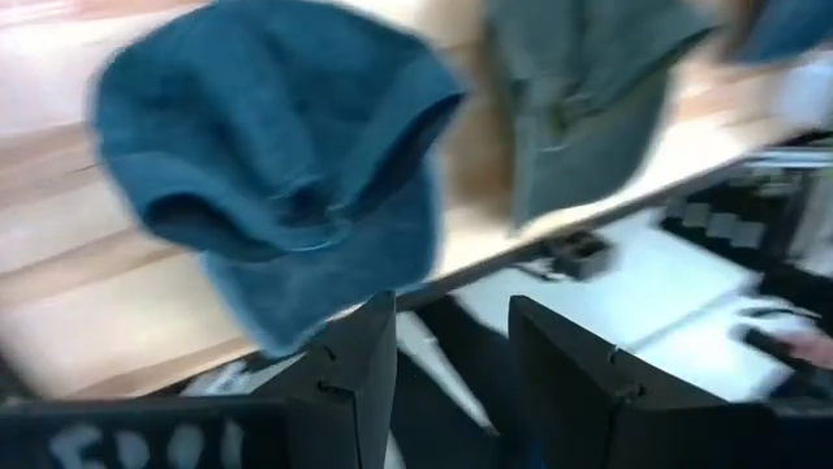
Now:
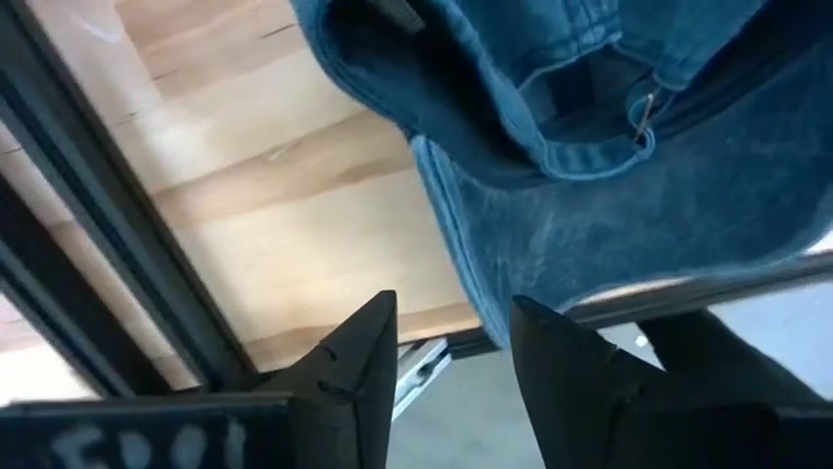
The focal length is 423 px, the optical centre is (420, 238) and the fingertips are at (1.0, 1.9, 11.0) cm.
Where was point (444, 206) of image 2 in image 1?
[220, 282]
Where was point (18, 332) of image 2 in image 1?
out of view
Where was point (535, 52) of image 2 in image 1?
[269, 189]
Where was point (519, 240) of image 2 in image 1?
[276, 290]
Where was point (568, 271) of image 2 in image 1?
[316, 302]
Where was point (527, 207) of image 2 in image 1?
[278, 269]
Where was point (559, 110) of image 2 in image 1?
[292, 208]
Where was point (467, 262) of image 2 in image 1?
[239, 310]
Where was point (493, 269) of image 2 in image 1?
[259, 311]
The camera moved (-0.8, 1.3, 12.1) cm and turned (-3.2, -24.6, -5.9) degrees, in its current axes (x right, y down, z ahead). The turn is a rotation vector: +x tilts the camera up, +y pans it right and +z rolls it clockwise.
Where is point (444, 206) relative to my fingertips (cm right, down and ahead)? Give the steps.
In image 1: (220, 282)
Lens distortion: small
Without the rotation = (220, 282) rotated by (3.2, 24.6, 5.9) degrees = (413, 245)
Shift in y = 245 - 206 = 39 px
Pixels from centre = 245 - 238 = 7 px
Depth = (focal length * move down - pixels from centre * move ahead) / shift = (423 * 1.3 - 7 * 12.1) / 39 = (549.9 - 84.7) / 39 = 465.2 / 39 = 11.9 cm
Right of the camera = (x - centre x) * depth / focal length = (444 - 420) * 11.9 / 423 = 0.7 cm
Down from the camera = (y - centre y) * depth / focal length = (206 - 238) * 11.9 / 423 = -0.9 cm
From the fingertips = (right, down, depth) - fingertips = (0.7, -0.9, 11.9) - (1.0, 1.9, 11.0) = (-0.3, -2.8, 0.9) cm
Would the fingertips close on that exact spot? no
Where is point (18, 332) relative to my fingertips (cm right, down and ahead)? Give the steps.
In image 1: out of view, so can't triangulate
Depth: about 21.5 cm
Right of the camera: about -20.7 cm
Down from the camera: about 4.9 cm
From the fingertips = (right, down, depth) - fingertips = (-20.7, 4.9, 21.5) - (1.0, 1.9, 11.0) = (-21.7, 3.0, 10.5) cm
Would the fingertips close on that exact spot? no
